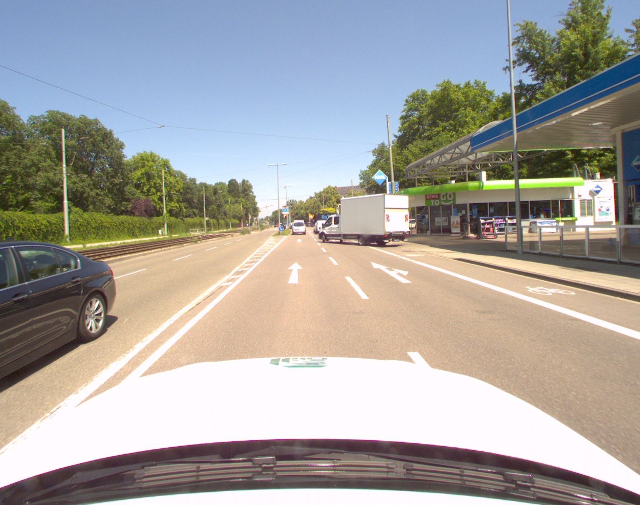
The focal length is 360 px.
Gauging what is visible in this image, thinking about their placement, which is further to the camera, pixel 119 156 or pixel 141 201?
pixel 141 201

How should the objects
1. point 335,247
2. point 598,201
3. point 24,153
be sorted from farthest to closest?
point 24,153, point 598,201, point 335,247

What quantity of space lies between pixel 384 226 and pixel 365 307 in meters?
16.5

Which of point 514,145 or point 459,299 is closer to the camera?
point 459,299

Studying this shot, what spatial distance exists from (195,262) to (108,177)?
41.4 meters

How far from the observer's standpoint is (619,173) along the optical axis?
14541 millimetres

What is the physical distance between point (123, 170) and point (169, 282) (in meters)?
48.0

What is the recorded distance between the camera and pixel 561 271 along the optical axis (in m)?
9.99

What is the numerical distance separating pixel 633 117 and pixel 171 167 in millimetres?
64463

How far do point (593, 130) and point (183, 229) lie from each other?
6185cm

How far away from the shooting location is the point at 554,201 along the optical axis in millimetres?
29672

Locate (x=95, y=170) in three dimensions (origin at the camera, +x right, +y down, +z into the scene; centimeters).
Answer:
(-3210, -1147, 4748)

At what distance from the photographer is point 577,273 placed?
963cm

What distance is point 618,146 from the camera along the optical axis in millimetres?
14493

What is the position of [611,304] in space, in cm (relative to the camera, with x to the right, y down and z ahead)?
(508, 87, 677)

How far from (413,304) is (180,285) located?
583 centimetres

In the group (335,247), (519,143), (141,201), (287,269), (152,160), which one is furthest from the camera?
(152,160)

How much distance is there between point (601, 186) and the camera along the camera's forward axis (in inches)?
1078

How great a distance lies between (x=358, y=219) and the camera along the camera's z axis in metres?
24.5

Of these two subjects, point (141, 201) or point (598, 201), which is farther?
point (141, 201)

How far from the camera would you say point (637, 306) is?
6607 millimetres

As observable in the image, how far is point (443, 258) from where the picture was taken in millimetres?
15375

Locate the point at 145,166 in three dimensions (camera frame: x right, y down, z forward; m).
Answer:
(-30.34, -14.64, 58.55)
